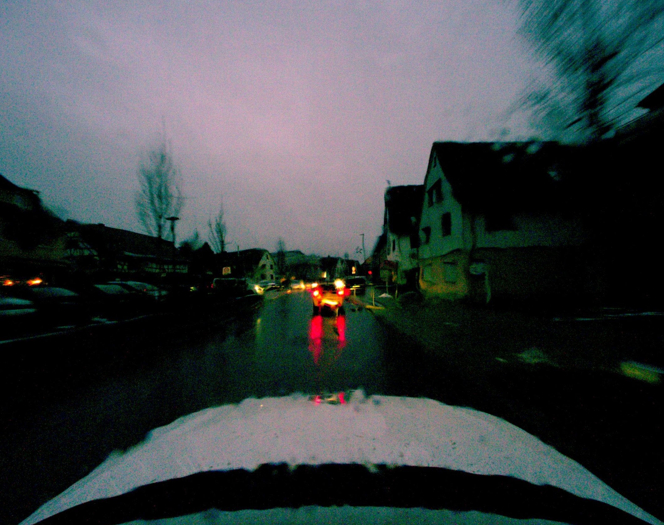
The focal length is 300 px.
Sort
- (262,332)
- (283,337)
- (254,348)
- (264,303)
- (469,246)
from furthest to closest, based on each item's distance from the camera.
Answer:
(264,303) > (469,246) > (262,332) > (283,337) > (254,348)

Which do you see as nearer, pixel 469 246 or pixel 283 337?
pixel 283 337

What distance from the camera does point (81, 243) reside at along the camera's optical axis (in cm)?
4044

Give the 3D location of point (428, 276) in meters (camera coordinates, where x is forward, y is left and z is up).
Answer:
(21.90, -6.92, -1.04)

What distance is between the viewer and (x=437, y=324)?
9.56 m

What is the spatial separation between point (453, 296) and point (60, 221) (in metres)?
32.8

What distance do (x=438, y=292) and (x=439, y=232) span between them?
378 cm

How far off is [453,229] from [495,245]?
2.28 meters

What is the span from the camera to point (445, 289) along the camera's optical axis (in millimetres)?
18768

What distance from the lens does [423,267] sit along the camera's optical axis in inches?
912

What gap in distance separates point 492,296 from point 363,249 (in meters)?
34.0

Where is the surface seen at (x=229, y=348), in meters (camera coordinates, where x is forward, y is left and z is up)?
(7.00, 2.41, -2.01)

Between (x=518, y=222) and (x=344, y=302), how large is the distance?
9.99 meters

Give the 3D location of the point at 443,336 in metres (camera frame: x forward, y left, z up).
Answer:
(7.65, -2.84, -1.86)

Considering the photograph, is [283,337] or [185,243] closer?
[283,337]

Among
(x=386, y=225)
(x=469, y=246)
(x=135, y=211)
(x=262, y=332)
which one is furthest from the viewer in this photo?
(x=386, y=225)

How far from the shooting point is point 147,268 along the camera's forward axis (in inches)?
1904

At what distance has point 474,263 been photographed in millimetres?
15469

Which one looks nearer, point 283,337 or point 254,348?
point 254,348

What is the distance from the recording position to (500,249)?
629 inches

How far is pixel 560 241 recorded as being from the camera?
631 inches

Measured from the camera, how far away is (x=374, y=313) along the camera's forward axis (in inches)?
526

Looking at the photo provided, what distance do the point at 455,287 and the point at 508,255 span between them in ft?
10.2
